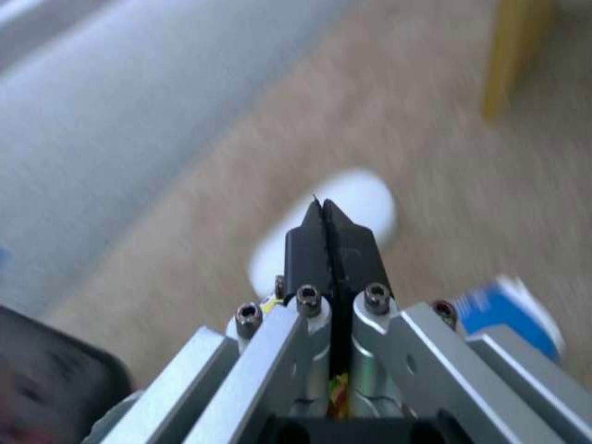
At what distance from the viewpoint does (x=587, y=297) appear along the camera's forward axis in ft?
1.162

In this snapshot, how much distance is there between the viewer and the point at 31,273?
0.723 metres

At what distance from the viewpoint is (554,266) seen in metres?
0.384

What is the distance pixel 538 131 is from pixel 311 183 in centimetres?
40.2

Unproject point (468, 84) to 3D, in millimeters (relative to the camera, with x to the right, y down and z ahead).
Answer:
(364, -217, 621)

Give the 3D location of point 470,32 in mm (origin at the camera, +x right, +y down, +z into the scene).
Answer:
(429, -349, 723)

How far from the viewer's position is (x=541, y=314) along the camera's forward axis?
1.122 ft

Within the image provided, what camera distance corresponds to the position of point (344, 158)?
0.614 metres

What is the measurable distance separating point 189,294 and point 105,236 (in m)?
0.339

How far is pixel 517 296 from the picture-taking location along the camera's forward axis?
0.366 meters

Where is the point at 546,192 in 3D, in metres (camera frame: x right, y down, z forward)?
(0.375, -0.033, 0.441)

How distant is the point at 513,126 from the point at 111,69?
1.604m

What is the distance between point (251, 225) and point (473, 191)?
39.6 cm

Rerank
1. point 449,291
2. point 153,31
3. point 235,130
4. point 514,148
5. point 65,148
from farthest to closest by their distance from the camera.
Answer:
point 153,31 → point 65,148 → point 235,130 → point 514,148 → point 449,291

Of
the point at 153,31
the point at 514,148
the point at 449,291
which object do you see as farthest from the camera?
the point at 153,31

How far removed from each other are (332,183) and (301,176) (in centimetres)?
7.4

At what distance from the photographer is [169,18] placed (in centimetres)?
161.2

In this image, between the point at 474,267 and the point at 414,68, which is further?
the point at 414,68

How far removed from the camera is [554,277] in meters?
0.377

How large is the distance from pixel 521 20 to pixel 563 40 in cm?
24.4

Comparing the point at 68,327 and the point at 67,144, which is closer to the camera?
the point at 68,327

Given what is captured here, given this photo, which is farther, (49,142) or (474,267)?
(49,142)

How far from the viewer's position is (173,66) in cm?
121.6
